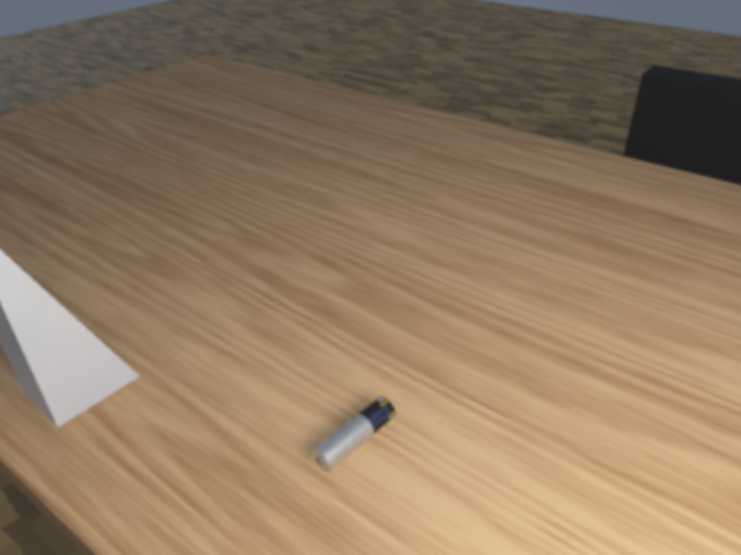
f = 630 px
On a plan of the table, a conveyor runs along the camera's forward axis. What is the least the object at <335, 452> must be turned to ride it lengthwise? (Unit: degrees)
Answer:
44 degrees
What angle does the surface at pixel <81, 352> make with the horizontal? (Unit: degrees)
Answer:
90 degrees
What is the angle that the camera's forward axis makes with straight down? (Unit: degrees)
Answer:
55 degrees
